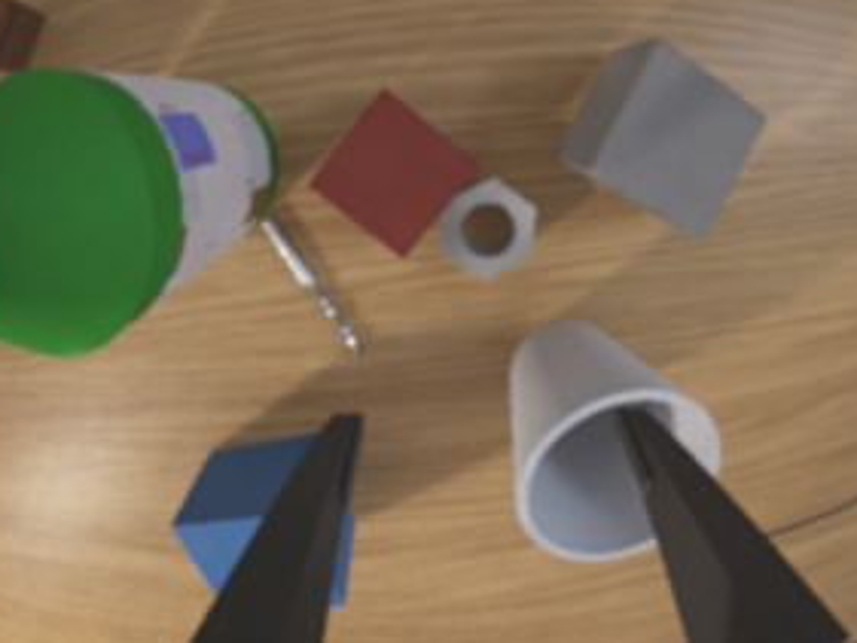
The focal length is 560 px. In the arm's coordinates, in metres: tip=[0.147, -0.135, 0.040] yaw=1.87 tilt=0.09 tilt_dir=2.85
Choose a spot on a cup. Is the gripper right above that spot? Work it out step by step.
Cup: pixel (590, 458)
Spot straight below the gripper: (463, 298)
Offset right in the picture ≈ 0.048 m
Offset up in the picture ≈ -0.057 m
Picture right, in the arm's axes = (cos(yaw), sin(yaw)) = (cos(1.87), sin(1.87)) = (-0.295, 0.956)
Picture up, in the arm's axes = (-sin(yaw), cos(yaw)) = (-0.956, -0.295)
Move = offset right * picture right + offset up * picture up = 0.048 * (-0.295, 0.956) + (-0.057) * (-0.956, -0.295) = (0.040, 0.063) m
New position = tip + move = (0.147, -0.135) + (0.040, 0.063) = (0.187, -0.072) m
Distance to move = sqrt(0.040^2 + 0.063^2) = 0.075 m
Lined up (within 0.02 m)? 0.075 >= 0.02, so no
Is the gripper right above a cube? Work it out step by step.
Cube: pixel (394, 175)
Spot straight below the gripper: (463, 298)
Offset right in the picture ≈ -0.024 m
Offset up in the picture ≈ 0.054 m
Picture right, in the arm's axes = (cos(yaw), sin(yaw)) = (cos(1.87), sin(1.87)) = (-0.295, 0.956)
Picture up, in the arm's axes = (-sin(yaw), cos(yaw)) = (-0.956, -0.295)
Move = offset right * picture right + offset up * picture up = -0.024 * (-0.295, 0.956) + 0.054 * (-0.956, -0.295) = (-0.045, -0.039) m
New position = tip + move = (0.147, -0.135) + (-0.045, -0.039) = (0.102, -0.174) m
Distance to move = sqrt((-0.045)^2 + (-0.039)^2) = 0.060 m
Lined up (within 0.02 m)? 0.060 >= 0.02, so no
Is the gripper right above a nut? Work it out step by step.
Nut: pixel (489, 254)
Spot straight below the gripper: (463, 298)
Offset right in the picture ≈ 0.009 m
Offset up in the picture ≈ 0.021 m
Picture right, in the arm's axes = (cos(yaw), sin(yaw)) = (cos(1.87), sin(1.87)) = (-0.295, 0.956)
Picture up, in the arm's axes = (-sin(yaw), cos(yaw)) = (-0.956, -0.295)
Move = offset right * picture right + offset up * picture up = 0.009 * (-0.295, 0.956) + 0.021 * (-0.956, -0.295) = (-0.023, 0.002) m
New position = tip + move = (0.147, -0.135) + (-0.023, 0.002) = (0.124, -0.133) m
Distance to move = sqrt((-0.023)^2 + 0.002^2) = 0.023 m
Lined up (within 0.02 m)? 0.023 >= 0.02, so no
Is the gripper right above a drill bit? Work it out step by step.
Drill bit: pixel (309, 281)
Spot straight below the gripper: (463, 298)
Offset right in the picture ≈ -0.060 m
Offset up in the picture ≈ 0.010 m
Picture right, in the arm's axes = (cos(yaw), sin(yaw)) = (cos(1.87), sin(1.87)) = (-0.295, 0.956)
Picture up, in the arm's axes = (-sin(yaw), cos(yaw)) = (-0.956, -0.295)
Move = offset right * picture right + offset up * picture up = -0.060 * (-0.295, 0.956) + 0.010 * (-0.956, -0.295) = (0.008, -0.060) m
New position = tip + move = (0.147, -0.135) + (0.008, -0.060) = (0.155, -0.195) m
Distance to move = sqrt(0.008^2 + (-0.060)^2) = 0.061 m
Lined up (within 0.02 m)? 0.061 >= 0.02, so no
